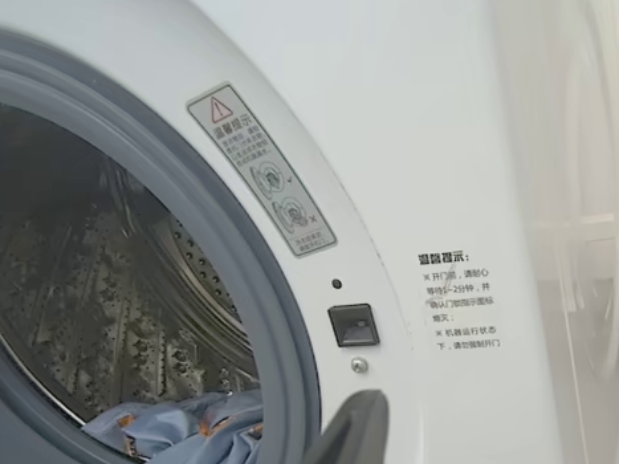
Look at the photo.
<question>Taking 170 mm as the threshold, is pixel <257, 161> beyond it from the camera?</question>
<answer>yes</answer>
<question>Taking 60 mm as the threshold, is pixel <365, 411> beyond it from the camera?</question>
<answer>yes</answer>
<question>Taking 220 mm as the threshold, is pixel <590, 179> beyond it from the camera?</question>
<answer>yes</answer>
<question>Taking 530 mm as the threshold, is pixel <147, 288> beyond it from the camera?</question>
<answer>yes</answer>
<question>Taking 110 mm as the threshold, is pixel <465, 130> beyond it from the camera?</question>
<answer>yes</answer>
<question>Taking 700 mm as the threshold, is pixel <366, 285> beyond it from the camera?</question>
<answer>no</answer>
